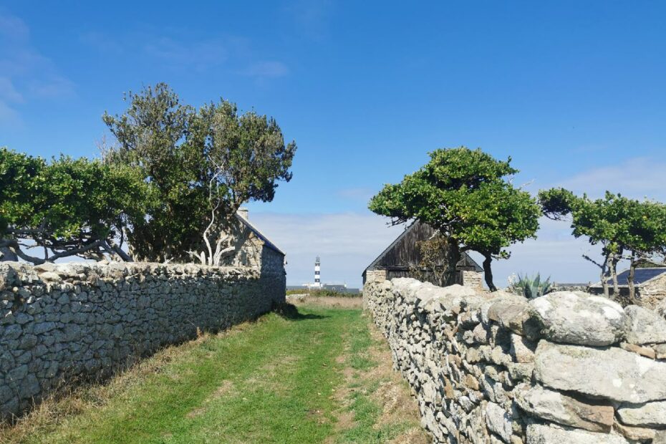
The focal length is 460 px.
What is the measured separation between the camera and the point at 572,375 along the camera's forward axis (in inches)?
123

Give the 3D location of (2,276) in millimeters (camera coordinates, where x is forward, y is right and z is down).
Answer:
(6695, -4863, 796)

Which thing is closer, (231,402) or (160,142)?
(231,402)

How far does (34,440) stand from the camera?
632 cm

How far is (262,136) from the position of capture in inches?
947

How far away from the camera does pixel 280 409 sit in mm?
8586

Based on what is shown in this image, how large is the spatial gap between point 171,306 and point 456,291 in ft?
29.4

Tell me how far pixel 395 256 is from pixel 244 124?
13.8 metres

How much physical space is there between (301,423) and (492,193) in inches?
587

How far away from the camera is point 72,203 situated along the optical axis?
19.5 meters

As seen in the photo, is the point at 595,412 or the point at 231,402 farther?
the point at 231,402

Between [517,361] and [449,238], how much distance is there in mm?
17507

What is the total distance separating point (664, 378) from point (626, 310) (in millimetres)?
592

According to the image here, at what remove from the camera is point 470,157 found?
20.3 metres

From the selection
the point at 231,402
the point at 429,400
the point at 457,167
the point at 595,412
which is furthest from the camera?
the point at 457,167

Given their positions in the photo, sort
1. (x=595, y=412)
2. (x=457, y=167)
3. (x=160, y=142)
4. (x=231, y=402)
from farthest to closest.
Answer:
(x=160, y=142) → (x=457, y=167) → (x=231, y=402) → (x=595, y=412)

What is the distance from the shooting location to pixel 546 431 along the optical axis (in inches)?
126

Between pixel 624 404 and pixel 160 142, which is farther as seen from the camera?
pixel 160 142

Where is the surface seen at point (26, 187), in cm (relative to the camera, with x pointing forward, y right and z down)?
(1864, -1257, -139)

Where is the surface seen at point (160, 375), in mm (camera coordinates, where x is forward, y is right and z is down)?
(9820, -3717, 3315)

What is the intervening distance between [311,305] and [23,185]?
2293cm

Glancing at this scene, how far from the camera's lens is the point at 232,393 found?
9.45 meters

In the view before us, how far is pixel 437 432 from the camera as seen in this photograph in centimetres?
597
